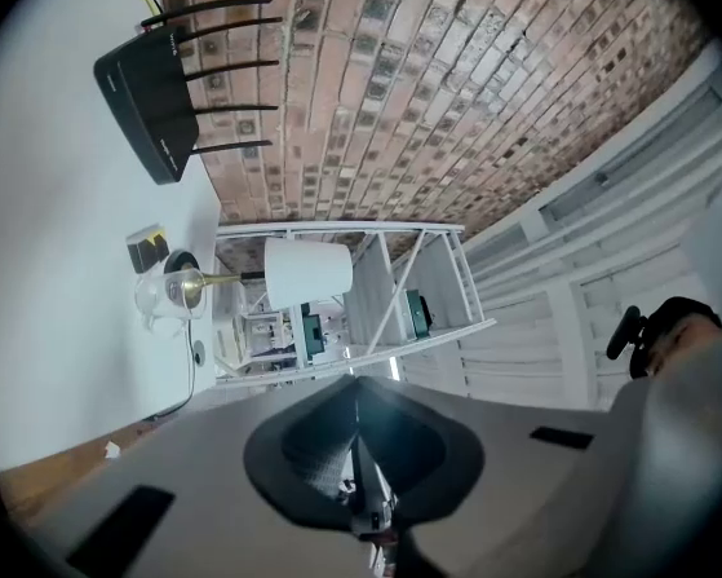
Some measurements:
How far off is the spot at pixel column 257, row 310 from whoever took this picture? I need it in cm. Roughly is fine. approx. 161 cm
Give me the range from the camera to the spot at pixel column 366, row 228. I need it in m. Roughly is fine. approx. 0.99 m
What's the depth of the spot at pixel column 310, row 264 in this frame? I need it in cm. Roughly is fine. approx. 41 cm
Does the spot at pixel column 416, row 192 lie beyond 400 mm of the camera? yes
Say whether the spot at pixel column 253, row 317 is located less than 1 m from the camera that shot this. no
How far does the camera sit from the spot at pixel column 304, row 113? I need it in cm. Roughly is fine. approx. 41 cm
